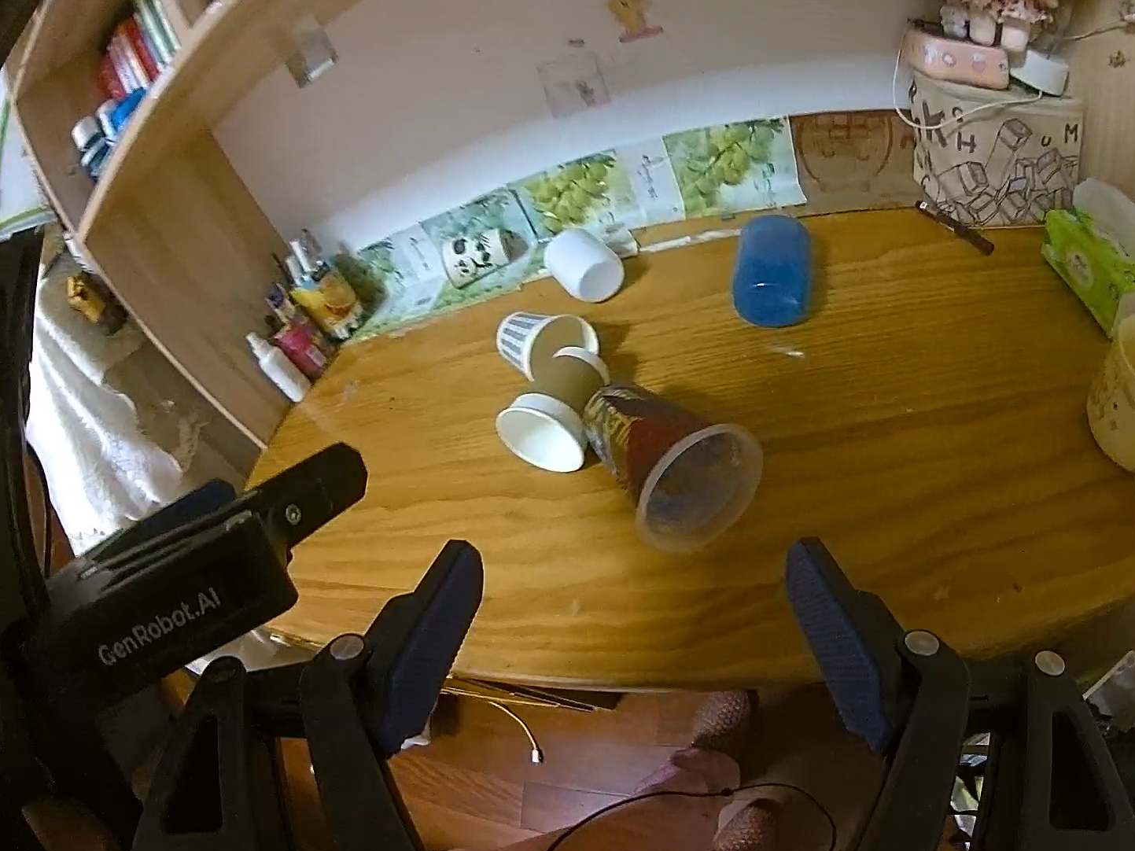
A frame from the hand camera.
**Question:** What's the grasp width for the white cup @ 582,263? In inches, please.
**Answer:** Approx. 2.5in.

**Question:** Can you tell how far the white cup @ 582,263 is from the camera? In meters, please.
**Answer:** Approx. 0.477m.

